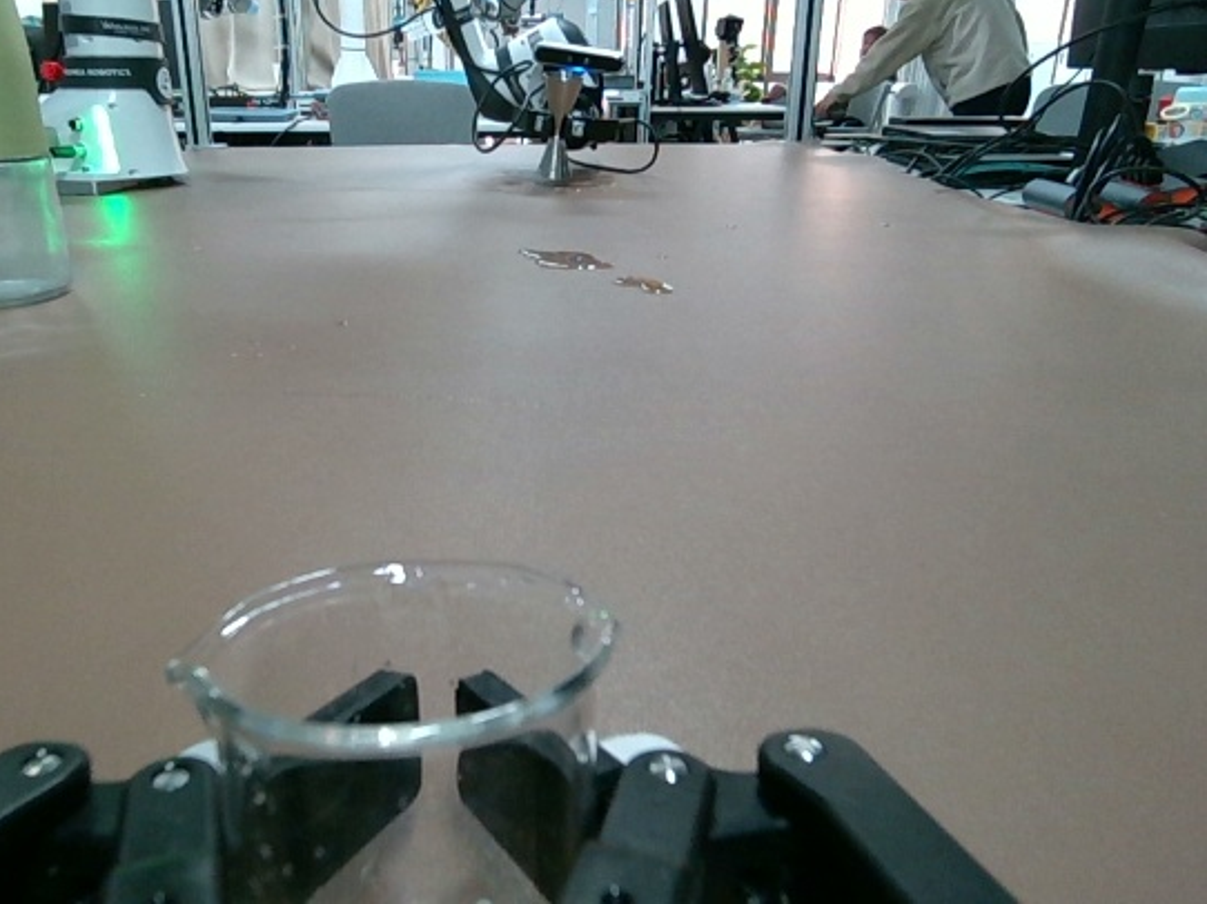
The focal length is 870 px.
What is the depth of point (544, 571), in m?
0.235
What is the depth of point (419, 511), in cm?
26.9
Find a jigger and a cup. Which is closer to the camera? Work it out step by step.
Jigger: at (562, 85), depth ≈ 103.5 cm
Cup: at (348, 709), depth ≈ 13.0 cm
Comparison: 13.0 < 103.5
Answer: cup
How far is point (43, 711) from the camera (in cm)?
18.5
